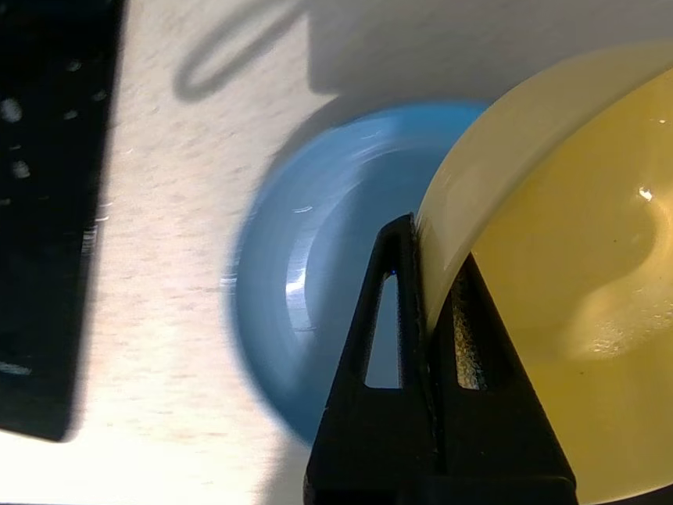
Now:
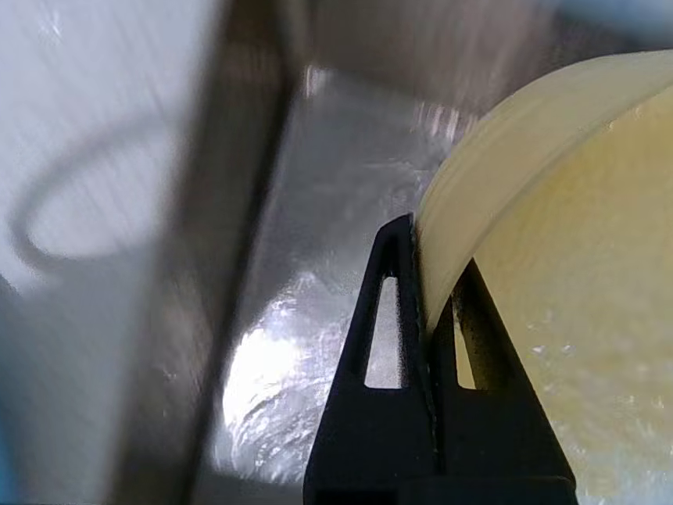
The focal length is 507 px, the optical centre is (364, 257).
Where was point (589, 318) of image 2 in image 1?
out of view
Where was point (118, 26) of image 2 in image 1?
out of view
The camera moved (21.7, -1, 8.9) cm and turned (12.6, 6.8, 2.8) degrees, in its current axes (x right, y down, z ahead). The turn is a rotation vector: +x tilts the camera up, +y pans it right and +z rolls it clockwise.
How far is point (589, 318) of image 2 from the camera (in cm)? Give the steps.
In image 1: out of view, so can't triangulate
Estimated depth ≈ 15.4 cm
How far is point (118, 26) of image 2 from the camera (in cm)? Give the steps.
In image 1: out of view, so can't triangulate
Estimated depth ≈ 16.9 cm
